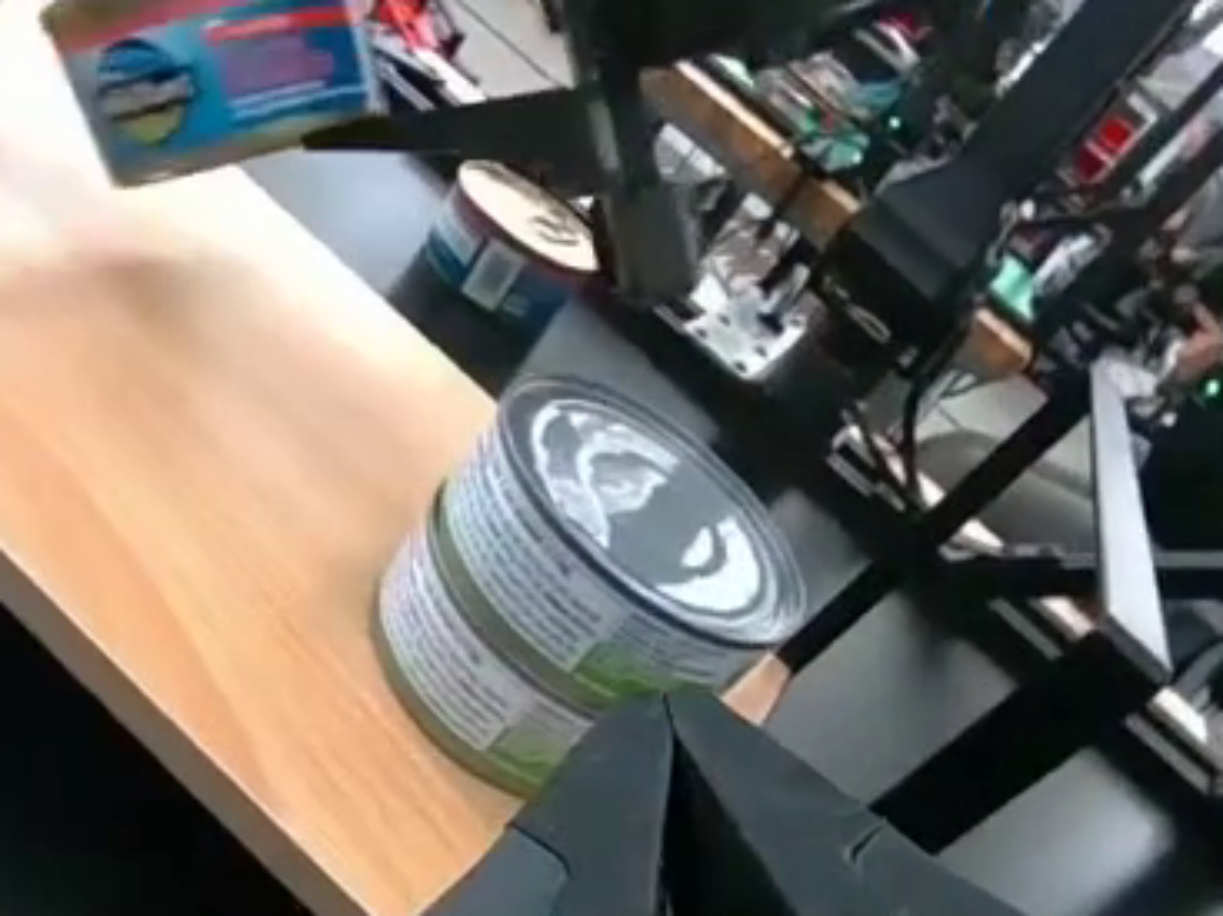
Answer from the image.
Q1. In the picture, would the silver-lidded green tin at (584, 581) be moved right or left to get to the blue-and-red salmon tin at (218, 64)?
A1. left

Q2. Going by the picture alone, is the blue-and-red salmon tin at (218, 64) up or down from the silver-lidded green tin at (584, 581)? One word.
A2. up

Q3. Hey, can you tell me if the silver-lidded green tin at (584, 581) is narrower than 0.032 m?
A3. Nope

